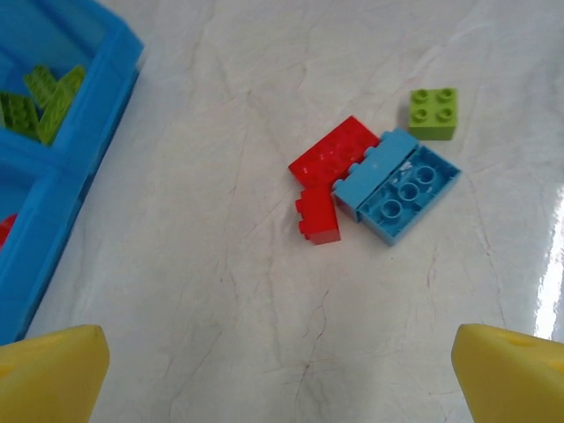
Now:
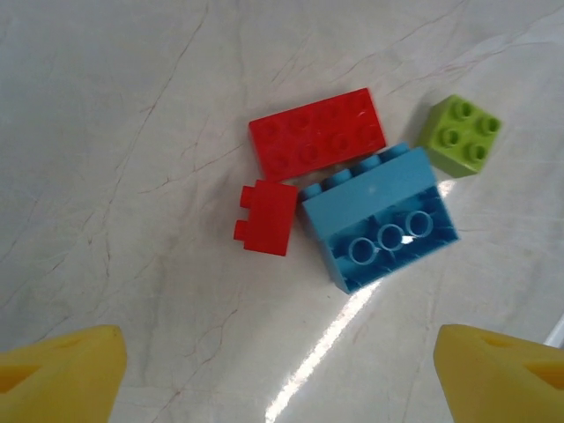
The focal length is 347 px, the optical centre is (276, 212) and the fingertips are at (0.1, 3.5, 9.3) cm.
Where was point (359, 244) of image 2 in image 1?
[387, 204]
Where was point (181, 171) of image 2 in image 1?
[261, 216]
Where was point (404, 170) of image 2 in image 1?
[392, 145]
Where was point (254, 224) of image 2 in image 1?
[308, 219]
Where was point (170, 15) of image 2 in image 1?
[229, 138]
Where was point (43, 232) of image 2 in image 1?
[194, 283]
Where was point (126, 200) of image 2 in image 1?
[235, 246]
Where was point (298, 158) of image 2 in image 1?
[324, 172]
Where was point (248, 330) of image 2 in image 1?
[342, 302]
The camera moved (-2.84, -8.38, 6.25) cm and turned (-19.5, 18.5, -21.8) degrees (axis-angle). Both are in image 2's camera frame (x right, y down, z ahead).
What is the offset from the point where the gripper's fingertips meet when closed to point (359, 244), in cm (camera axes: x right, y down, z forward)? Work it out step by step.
Same point in image 1: (387, 204)
Lens distortion: small
Without the rotation = (387, 204) rotated by (19.5, -18.5, 21.8) degrees = (293, 108)
Shift in y = 108 - 244 = -136 px
Pixels from centre = 108 - 212 = -104 px
Depth = (focal length · move down - pixels from centre · move ahead) / shift = (347 · (-8.38) - (-104) · 6.25) / (-136) = (-2907.86 - (-650)) / (-136) = -2257.86 / (-136) = 16.6 cm
Right of the camera = (x - centre x) · depth / focal length = (359 - 276) · 16.6 / 347 = 4.0 cm
Down from the camera = (y - centre y) · depth / focal length = (244 - 212) · 16.6 / 347 = 1.5 cm
Offset = (right, down, depth) - fingertips = (4.0, 1.5, 16.6) - (0.1, 3.5, 9.3) = (3.9, -2.0, 7.3) cm
Is that point where the fingertips would close? no
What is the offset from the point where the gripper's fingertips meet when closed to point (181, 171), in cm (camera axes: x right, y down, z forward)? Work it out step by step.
Same point in image 1: (261, 216)
Lens distortion: small
Without the rotation = (261, 216) rotated by (19.5, -18.5, 21.8) degrees = (164, 61)
Shift in y = 61 - 171 = -110 px
Pixels from centre = 61 - 212 = -151 px
Depth = (focal length · move down - pixels from centre · move ahead) / shift = (347 · (-8.38) - (-151) · 6.25) / (-110) = (-2907.86 - (-943.75)) / (-110) = -1964.11 / (-110) = 17.9 cm
Right of the camera = (x - centre x) · depth / focal length = (181 - 276) · 17.9 / 347 = -4.9 cm
Down from the camera = (y - centre y) · depth / focal length = (171 - 212) · 17.9 / 347 = -2.1 cm
Offset = (right, down, depth) - fingertips = (-4.9, -2.1, 17.9) - (0.1, 3.5, 9.3) = (-5.0, -5.6, 8.6) cm
Is that point where the fingertips would close? no
